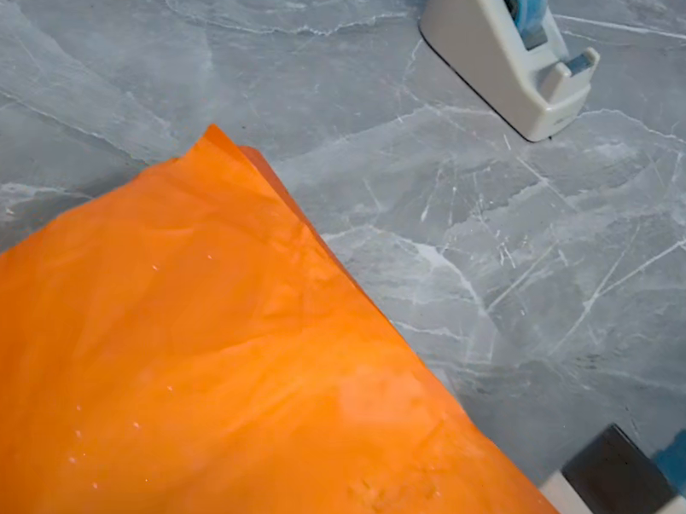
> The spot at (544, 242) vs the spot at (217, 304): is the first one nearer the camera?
no
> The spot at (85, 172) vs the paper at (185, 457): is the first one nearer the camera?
no
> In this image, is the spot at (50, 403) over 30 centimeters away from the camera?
no
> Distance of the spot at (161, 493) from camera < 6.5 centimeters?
no
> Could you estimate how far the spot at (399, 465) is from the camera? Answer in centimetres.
17.3 centimeters
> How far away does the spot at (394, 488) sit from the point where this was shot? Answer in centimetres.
16.8 centimeters
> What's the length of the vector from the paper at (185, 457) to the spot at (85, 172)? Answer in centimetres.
19.2 centimeters
